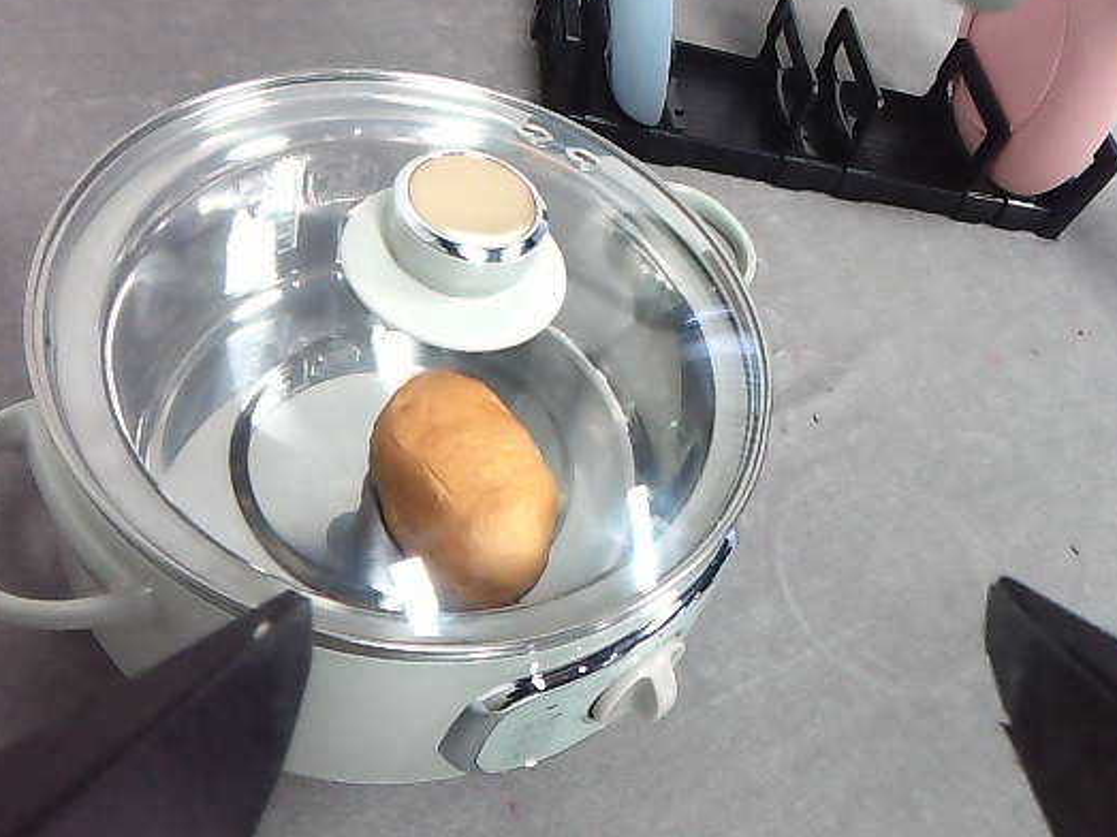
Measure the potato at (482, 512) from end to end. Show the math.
Real span: about 8.3 cm
Edges: (392, 400), (536, 580)
Span in the image = sqrt((536 - 392)^2 + (580 - 400)^2) = 231 px
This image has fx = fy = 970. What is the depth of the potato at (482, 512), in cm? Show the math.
Distance = focal length * real span / span in the image = 970 * 8.3 / 231 = 34.9 cm
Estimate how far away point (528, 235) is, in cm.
29.3
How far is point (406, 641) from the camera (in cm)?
26.2
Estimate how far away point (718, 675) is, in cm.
44.2
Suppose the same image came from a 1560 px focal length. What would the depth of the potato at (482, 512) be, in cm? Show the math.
Distance = focal length * real span / span in the image = 1560 * 8.3 / 231 = 56.1 cm
